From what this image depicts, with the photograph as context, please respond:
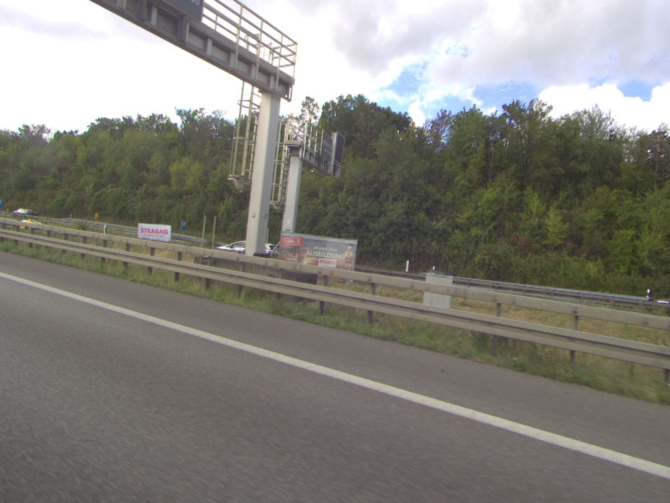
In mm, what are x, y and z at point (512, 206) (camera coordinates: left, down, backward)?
(-22902, -5634, -57062)

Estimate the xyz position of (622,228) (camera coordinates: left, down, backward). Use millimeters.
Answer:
(-35802, -2803, -54170)

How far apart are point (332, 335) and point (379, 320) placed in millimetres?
1716

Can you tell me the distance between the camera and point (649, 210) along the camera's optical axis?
56521 mm

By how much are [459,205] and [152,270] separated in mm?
49614

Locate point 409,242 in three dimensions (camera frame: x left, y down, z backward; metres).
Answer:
(-9.17, -1.02, -55.36)

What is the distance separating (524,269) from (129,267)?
144 feet

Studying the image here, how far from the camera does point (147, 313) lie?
341 inches

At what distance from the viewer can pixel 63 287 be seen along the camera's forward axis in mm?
10662

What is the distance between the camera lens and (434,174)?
6773 cm

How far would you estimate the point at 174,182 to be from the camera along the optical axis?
7772 centimetres

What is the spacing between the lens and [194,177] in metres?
72.8

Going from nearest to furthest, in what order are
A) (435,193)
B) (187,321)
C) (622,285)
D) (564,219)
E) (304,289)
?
(187,321) → (304,289) → (622,285) → (564,219) → (435,193)

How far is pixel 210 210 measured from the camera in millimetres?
67812

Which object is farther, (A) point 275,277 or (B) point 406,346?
(A) point 275,277

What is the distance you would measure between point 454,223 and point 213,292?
156 ft

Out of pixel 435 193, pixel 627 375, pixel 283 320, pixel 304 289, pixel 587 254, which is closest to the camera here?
pixel 627 375

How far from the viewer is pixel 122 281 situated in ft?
43.7

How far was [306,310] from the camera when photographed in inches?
423

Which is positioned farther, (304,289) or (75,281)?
(75,281)

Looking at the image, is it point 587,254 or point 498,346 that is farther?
point 587,254

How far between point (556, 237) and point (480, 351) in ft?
160

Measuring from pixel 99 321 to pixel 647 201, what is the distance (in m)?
68.2
